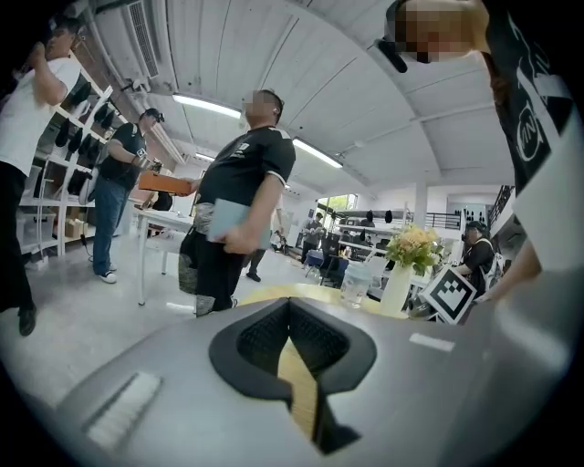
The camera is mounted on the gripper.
- What depth would a depth sensor at the camera report for point (313, 178)? In metres, please. Tell me briefly.
- Roughly 4.69 meters from the viewpoint.
- How far apart, point to point, are point (313, 178) and point (401, 177)? In metres, please. Tell me briefly.
- Roughly 2.80 meters in a straight line.
- Estimate the distance between the camera and point (401, 177). In metres, please. Tell me briefly.
- Roughly 2.82 meters from the viewpoint.
- Checking: how far is point (200, 133) from my camera right now? In metres, please. Answer in a sentence.
- It's roughly 3.06 meters from the lens.
- how far away is point (182, 141) from the camera in this shot
In metres, please. Answer in a sentence.
- The depth is 3.15 meters.
- Camera distance of point (340, 298)? In metres, please. Tell me briefly.
- 0.44 meters from the camera.
- How far is point (349, 276) from me, looking through this camera? In metres, please. Tell me briefly.
- Estimated at 0.43 meters.
- How far are point (340, 298) and point (200, 133) from each other? In metres, please. Answer in a sentence.
- They're about 4.88 meters apart.
